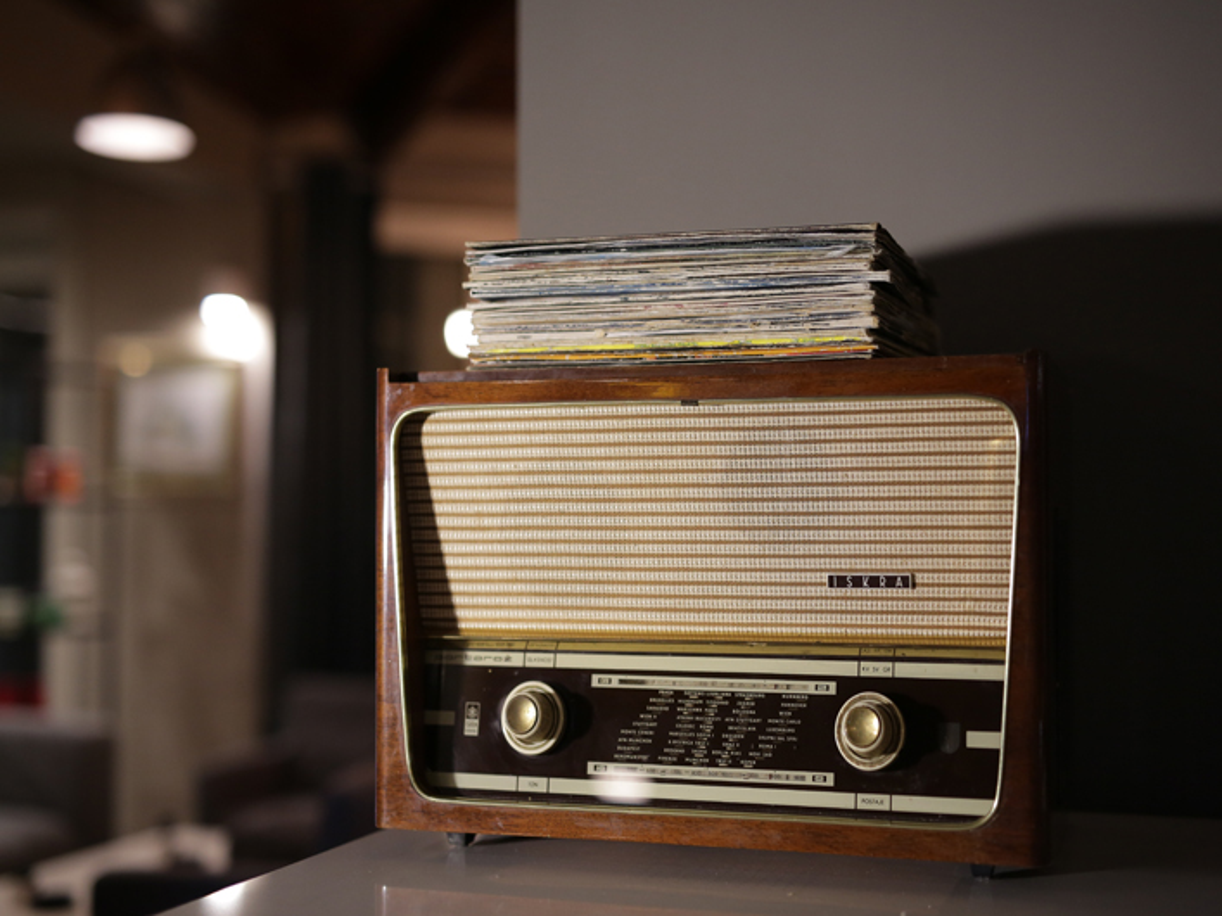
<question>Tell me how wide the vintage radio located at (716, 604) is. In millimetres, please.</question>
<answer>about 405 mm</answer>
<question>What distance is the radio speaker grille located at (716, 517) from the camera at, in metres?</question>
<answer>about 1.091 m</answer>
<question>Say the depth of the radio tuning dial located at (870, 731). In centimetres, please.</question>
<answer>about 103.4 cm</answer>
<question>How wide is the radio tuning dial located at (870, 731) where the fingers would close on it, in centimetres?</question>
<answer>about 4.4 cm</answer>
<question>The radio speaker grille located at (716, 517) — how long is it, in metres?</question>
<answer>about 0.373 m</answer>
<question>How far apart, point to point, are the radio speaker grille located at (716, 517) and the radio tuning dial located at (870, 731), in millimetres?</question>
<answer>about 161 mm</answer>
